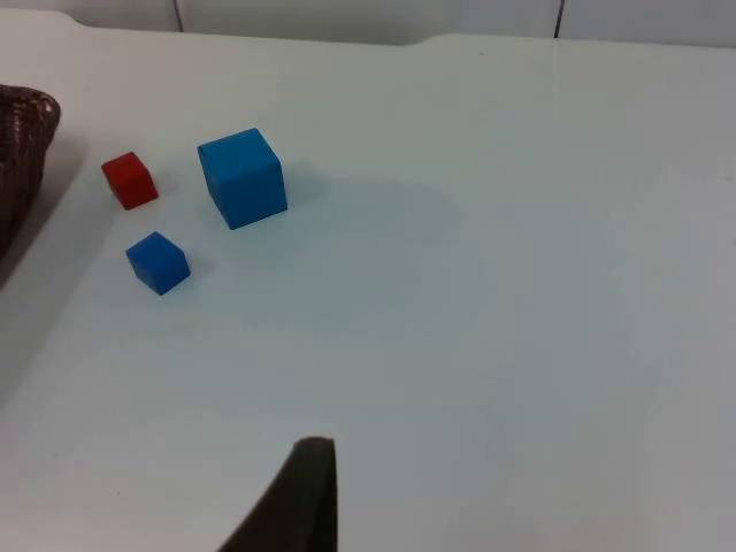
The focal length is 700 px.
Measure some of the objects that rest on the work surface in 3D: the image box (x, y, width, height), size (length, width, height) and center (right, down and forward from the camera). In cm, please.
1. small blue cube: [126, 232, 65, 64], [3.2, 3.2, 2.8], [-15.0, -0.5, 50.6] cm

